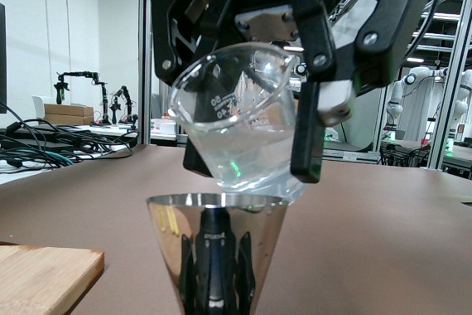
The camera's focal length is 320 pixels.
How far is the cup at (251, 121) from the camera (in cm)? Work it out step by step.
True size ≈ 6.2 cm
Edge pixels: (179, 125), (294, 120)
Apparent size = √((294 - 179)² + (125 - 120)²) = 115 px
Depth = focal length · true size / apparent size = 320 · 6.2 / 115 = 17.3 cm
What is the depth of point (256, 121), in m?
0.162
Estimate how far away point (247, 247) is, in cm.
10.6
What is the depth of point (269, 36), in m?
0.191
